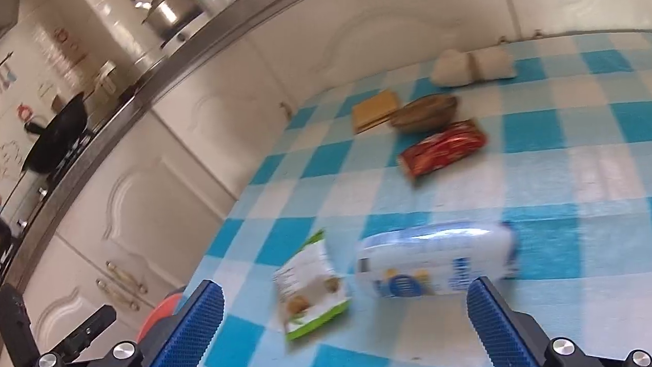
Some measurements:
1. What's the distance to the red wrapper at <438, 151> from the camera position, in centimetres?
About 25.4 cm from the camera.
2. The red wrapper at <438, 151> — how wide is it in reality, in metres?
0.029 m, roughly.
